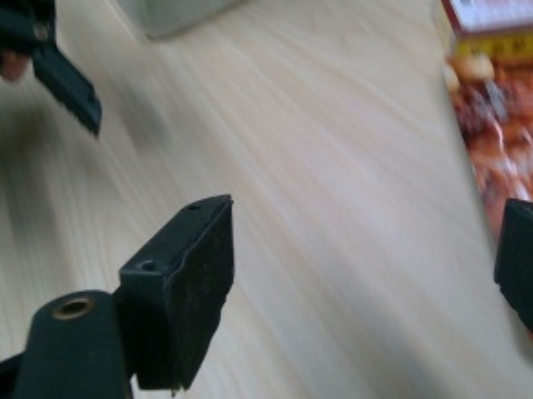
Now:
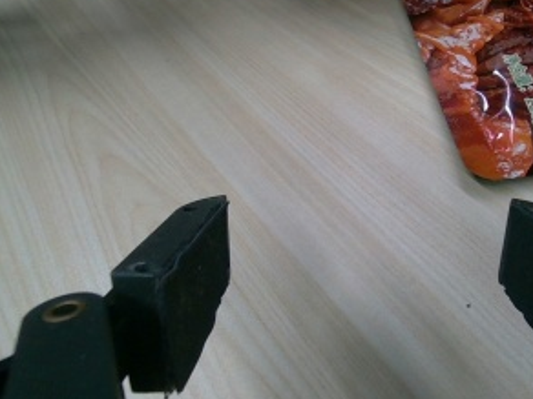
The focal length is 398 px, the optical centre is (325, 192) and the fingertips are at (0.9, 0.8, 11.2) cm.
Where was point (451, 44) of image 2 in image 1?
[509, 172]
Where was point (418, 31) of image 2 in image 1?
[473, 153]
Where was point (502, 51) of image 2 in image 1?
out of view
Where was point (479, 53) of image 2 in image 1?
out of view
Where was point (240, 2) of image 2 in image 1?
[281, 97]
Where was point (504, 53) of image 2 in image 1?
out of view
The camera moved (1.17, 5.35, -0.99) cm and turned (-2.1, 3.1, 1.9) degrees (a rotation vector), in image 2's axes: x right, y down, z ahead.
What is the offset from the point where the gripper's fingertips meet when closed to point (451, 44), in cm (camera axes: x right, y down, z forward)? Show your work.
In image 1: (509, 172)
Lens distortion: small
With the camera's turn undone = (509, 172) rotated by (2.1, -3.1, -1.9) degrees = (483, 152)
Parallax in y = 152 - 44 = 108 px
Pixels from centre = 152 - 192 = -40 px
Depth = (focal length * move down - pixels from centre * move ahead) / parallax = (398 * 5.35 - (-40) * (-0.99)) / 108 = (2129.3 - 39.6) / 108 = 2089.7 / 108 = 19.3 cm
Right of the camera = (x - centre x) * depth / focal length = (451 - 325) * 19.3 / 398 = 6.1 cm
Down from the camera = (y - centre y) * depth / focal length = (44 - 192) * 19.3 / 398 = -7.2 cm
Offset = (right, down, depth) - fingertips = (6.1, -7.2, 19.3) - (0.9, 0.8, 11.2) = (5.2, -8.0, 8.1) cm
If I closed now, would that point be between the fingertips? no
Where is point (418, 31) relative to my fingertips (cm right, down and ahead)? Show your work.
In image 1: (473, 153)
Lens distortion: small
With the camera's turn undone = (473, 153) rotated by (2.1, -3.1, -1.9) degrees = (448, 135)
Parallax in y = 135 - 31 = 104 px
Pixels from centre = 135 - 192 = -57 px
Depth = (focal length * move down - pixels from centre * move ahead) / parallax = (398 * 5.35 - (-57) * (-0.99)) / 104 = (2129.3 - 56.43) / 104 = 2072.87 / 104 = 19.9 cm
Right of the camera = (x - centre x) * depth / focal length = (418 - 325) * 19.9 / 398 = 4.6 cm
Down from the camera = (y - centre y) * depth / focal length = (31 - 192) * 19.9 / 398 = -8.0 cm
Offset = (right, down, depth) - fingertips = (4.6, -8.0, 19.9) - (0.9, 0.8, 11.2) = (3.7, -8.8, 8.7) cm
If I closed now, would that point be between the fingertips? no
